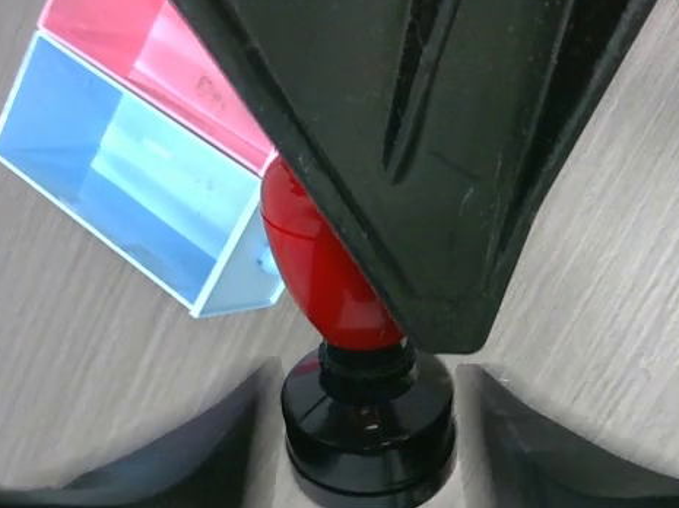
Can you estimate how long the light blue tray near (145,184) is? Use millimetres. 183
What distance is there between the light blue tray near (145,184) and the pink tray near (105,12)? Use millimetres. 101
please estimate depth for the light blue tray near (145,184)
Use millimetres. 370
